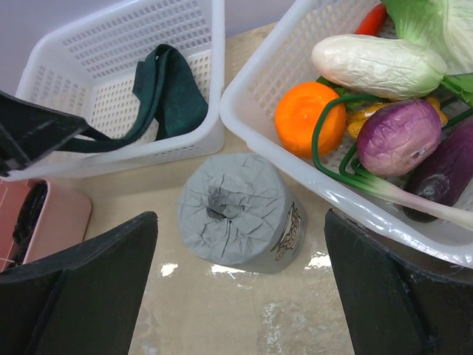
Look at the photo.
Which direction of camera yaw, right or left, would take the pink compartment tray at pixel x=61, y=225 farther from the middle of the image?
right
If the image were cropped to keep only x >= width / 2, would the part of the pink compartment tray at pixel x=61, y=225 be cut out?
yes
